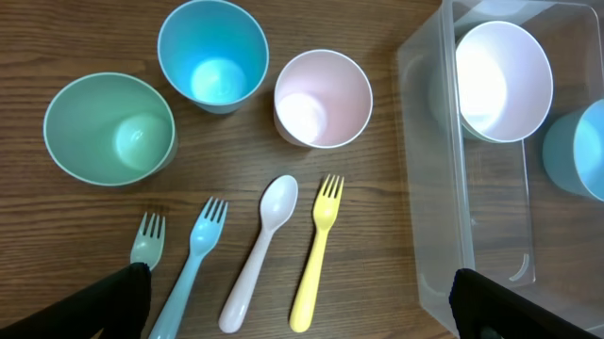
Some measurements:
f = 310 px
The estimated depth of the point at (310, 190) from the camera is 31 cm.
When the point at (78, 282) and the point at (359, 62) are compared by distance to the camera, the closer is the point at (78, 282).
distance from the point at (78, 282) to the point at (586, 303) is roughly 49 cm
Seen from the camera, the point at (586, 303) lies at a depth of 31 cm.
The point at (203, 168) has a depth from the camera of 29 cm.
